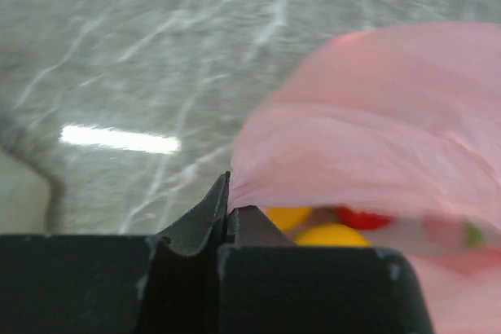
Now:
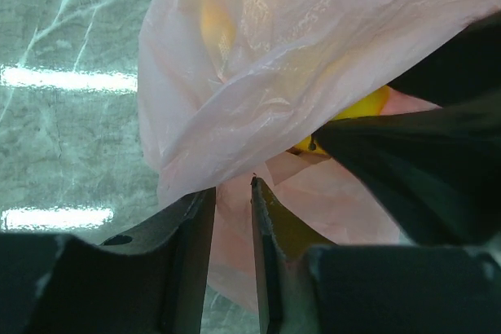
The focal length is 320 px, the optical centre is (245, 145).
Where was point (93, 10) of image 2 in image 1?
[172, 192]
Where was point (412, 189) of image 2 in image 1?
moved
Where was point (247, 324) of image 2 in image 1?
out of view
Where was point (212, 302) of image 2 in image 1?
out of view
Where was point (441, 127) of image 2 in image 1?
moved
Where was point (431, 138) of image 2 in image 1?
moved
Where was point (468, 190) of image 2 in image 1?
out of view
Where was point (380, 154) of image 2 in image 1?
moved
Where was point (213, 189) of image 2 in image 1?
on the gripper
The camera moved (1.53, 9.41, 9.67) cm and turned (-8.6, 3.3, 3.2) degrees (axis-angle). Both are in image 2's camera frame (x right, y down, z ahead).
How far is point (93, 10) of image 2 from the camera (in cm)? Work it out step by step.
In image 1: (172, 192)
Lens distortion: small
Corrected for the turn = (172, 192) rotated by (8.6, -3.3, -3.2) degrees = (155, 148)
Parallax in y = 148 − 10 = 138 px
Pixels from centre = 148 − 145 = 3 px
Depth = (focal length × move down − pixels from centre × move ahead) / parallax = (320 × 9.41 − 3 × 9.67) / 138 = (3011.2 − 29.01) / 138 = 2982.19 / 138 = 21.6 cm
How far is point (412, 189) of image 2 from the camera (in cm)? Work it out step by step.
In image 1: it moved, so can't triangulate
Depth ≈ 11.9 cm
